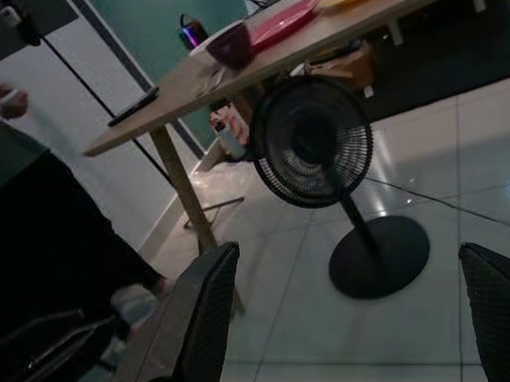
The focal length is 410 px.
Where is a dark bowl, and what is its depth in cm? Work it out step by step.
Location: (231, 48)
Endpoints: (222, 32), (245, 66)
Apparent span = sqrt((245 - 222)^2 + (66 - 32)^2) = 41 px
True span: about 7.7 cm
Distance from the camera = focal length * true span / apparent span = 410 * 7.7 / 41 = 77.0 cm
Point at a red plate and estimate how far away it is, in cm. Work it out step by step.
Location: (289, 20)
Endpoints: (253, 42), (315, 5)
Apparent span = sqrt((315 - 253)^2 + (42 - 5)^2) = 72 px
True span: about 14.3 cm
Distance from the camera = focal length * true span / apparent span = 410 * 14.3 / 72 = 81.4 cm
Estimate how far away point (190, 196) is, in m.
1.140
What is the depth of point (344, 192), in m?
1.003
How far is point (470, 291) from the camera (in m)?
0.106
